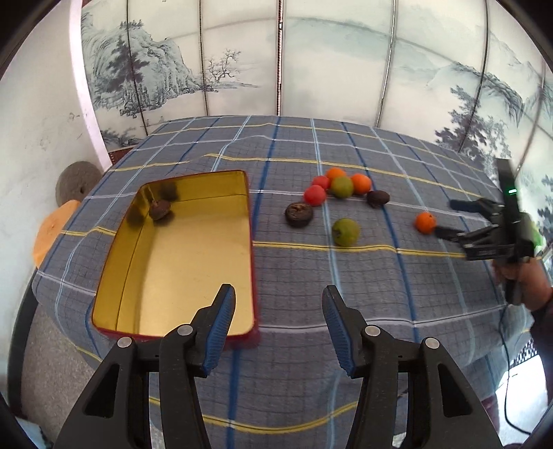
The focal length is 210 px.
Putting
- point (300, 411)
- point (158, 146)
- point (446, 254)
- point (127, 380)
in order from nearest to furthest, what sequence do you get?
point (127, 380) → point (300, 411) → point (446, 254) → point (158, 146)

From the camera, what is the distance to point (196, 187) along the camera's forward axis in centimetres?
31.3

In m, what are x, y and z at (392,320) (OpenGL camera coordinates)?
(0.123, -0.094, -0.190)

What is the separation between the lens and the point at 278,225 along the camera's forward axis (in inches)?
11.62

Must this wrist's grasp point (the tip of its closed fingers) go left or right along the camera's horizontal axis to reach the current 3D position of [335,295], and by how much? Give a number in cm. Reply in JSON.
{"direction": "right", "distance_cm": 2.9}

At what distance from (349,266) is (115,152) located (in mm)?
1879

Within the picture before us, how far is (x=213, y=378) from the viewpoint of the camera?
0.532 feet

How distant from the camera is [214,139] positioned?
498 mm

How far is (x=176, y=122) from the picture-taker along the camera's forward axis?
2.094 ft

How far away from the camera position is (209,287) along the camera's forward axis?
0.753ft

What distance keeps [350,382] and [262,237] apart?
20.6cm

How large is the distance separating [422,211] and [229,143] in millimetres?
447

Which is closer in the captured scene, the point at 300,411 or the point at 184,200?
the point at 300,411

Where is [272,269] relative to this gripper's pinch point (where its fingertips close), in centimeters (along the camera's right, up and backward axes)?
(-0.5, -0.8, -11.7)

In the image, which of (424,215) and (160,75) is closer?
(424,215)

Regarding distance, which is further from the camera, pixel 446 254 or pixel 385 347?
pixel 446 254

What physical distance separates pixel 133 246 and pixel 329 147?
0.46 meters

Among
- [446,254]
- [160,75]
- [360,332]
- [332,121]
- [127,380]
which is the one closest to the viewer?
[127,380]

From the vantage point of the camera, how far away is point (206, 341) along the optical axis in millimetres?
69

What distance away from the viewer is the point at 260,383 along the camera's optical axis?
16.1cm

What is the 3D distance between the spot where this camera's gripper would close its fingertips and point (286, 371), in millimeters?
104

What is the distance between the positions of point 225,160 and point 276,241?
23.7cm

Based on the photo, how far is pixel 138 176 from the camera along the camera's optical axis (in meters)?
0.39

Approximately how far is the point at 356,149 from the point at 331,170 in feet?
0.63

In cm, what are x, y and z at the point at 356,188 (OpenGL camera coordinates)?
(13.2, 7.4, -33.1)

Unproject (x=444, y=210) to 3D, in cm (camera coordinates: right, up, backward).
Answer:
(34.4, 4.7, -33.5)

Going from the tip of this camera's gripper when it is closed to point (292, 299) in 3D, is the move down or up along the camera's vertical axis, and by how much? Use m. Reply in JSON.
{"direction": "down", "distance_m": 0.038}
